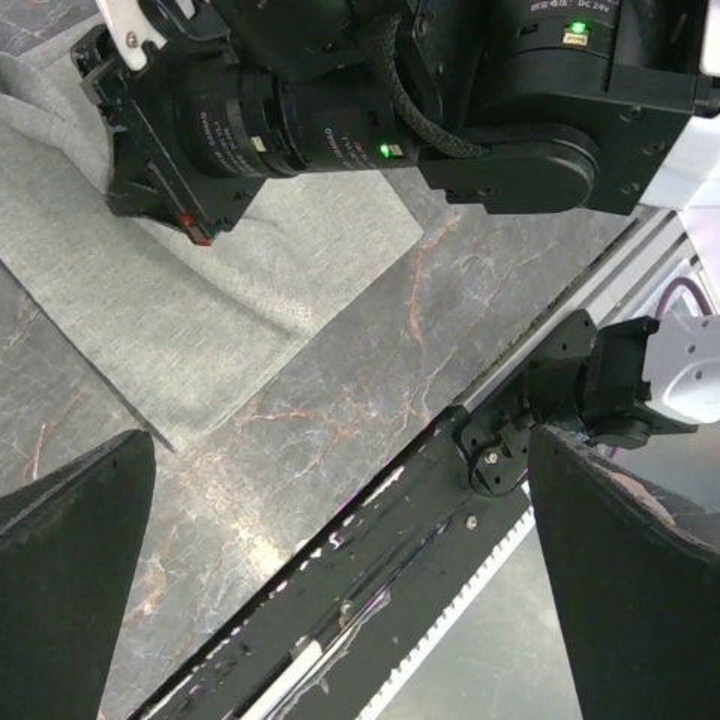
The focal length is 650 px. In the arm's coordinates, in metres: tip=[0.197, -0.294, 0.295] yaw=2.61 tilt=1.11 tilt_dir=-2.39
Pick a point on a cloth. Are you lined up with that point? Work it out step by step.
Cloth: pixel (188, 318)
Going straight down, the gripper lands at: (112, 457)
Offset right in the image: about 0.044 m
Offset up in the image: about 0.089 m
Image right, in the arm's axes = (cos(yaw), sin(yaw)) = (cos(2.61), sin(2.61)) = (-0.862, 0.507)
Image up, in the arm's axes = (-sin(yaw), cos(yaw)) = (-0.507, -0.862)
Move = offset right * image right + offset up * image up = 0.044 * (-0.862, 0.507) + 0.089 * (-0.507, -0.862) = (-0.083, -0.054) m
Target = tip + move = (0.197, -0.294) + (-0.083, -0.054) = (0.114, -0.348) m
Length of the move = sqrt((-0.083)^2 + (-0.054)^2) = 0.099 m
Lined up (within 0.02 m)? 0.099 >= 0.02, so no
